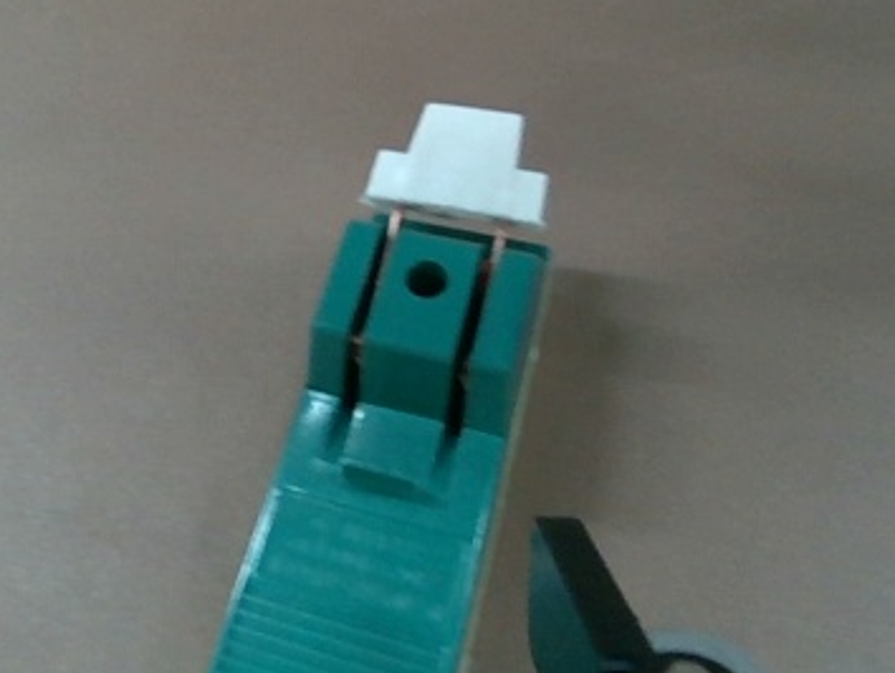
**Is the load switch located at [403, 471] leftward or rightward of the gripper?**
right

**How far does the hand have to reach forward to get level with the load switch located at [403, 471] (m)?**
0.023

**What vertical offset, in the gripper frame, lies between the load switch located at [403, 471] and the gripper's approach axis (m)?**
up: 0.010

